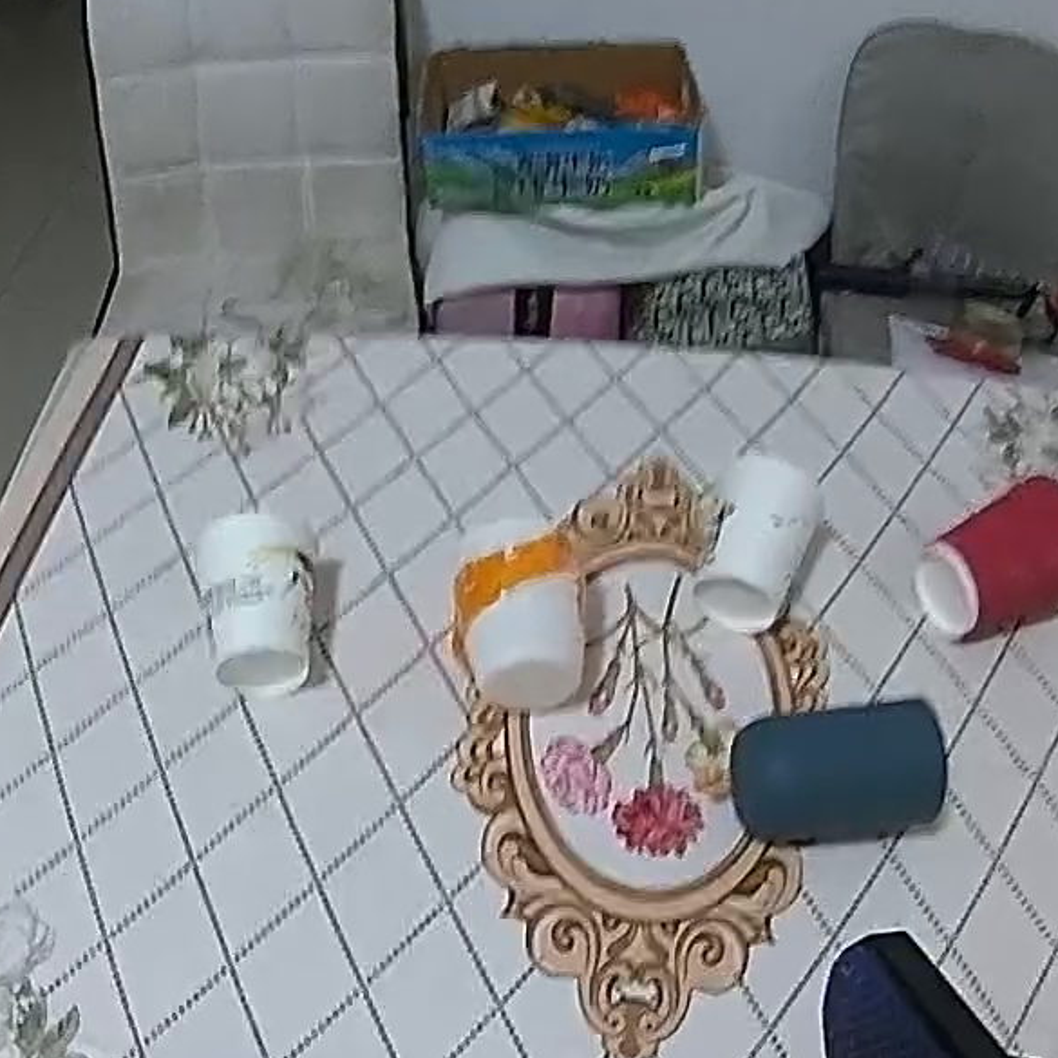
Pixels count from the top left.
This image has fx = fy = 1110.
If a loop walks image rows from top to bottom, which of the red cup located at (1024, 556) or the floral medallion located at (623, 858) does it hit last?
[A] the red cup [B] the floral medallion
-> B
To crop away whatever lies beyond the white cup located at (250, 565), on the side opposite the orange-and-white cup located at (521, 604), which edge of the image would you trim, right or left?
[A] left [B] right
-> A
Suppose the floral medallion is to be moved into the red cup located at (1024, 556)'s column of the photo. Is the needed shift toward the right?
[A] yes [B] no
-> A
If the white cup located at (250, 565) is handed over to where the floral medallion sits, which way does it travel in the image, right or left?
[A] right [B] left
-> A
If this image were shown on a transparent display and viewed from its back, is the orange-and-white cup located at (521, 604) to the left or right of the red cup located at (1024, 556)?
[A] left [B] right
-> B
